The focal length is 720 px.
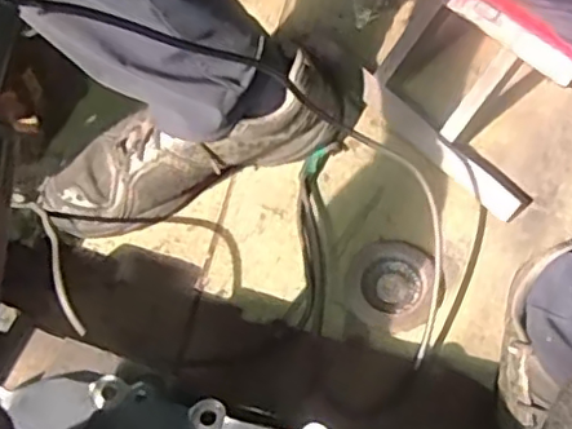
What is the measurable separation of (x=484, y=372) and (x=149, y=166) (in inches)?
13.97

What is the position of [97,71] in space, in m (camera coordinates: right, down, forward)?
(-0.157, -0.120, 0.623)

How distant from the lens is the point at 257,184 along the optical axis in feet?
2.407

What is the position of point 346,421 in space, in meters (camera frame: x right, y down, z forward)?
(0.052, 0.177, 0.617)

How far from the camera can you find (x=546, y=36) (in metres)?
0.499

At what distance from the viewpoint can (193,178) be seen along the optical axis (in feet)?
2.277

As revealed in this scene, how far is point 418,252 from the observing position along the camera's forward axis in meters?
0.674

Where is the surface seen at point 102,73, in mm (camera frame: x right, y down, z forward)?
(-154, -119, 625)

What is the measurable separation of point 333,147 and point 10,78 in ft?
1.027

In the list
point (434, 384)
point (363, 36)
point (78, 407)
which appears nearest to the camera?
point (78, 407)

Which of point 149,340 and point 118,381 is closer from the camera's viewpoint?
point 118,381

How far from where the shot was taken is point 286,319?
2.170 ft

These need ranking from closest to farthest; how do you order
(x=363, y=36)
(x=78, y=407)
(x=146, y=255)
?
(x=78, y=407), (x=146, y=255), (x=363, y=36)

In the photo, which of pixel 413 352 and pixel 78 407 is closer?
pixel 78 407

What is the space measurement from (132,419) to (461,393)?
285mm

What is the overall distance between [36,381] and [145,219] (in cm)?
23.6

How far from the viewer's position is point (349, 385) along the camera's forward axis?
2.070 feet

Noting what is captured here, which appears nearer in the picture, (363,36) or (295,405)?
(295,405)

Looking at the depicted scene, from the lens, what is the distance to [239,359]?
0.648 metres

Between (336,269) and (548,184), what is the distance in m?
0.230

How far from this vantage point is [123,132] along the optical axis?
0.701 m

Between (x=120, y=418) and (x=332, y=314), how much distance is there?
0.236 metres

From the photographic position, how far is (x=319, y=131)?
2.355 feet
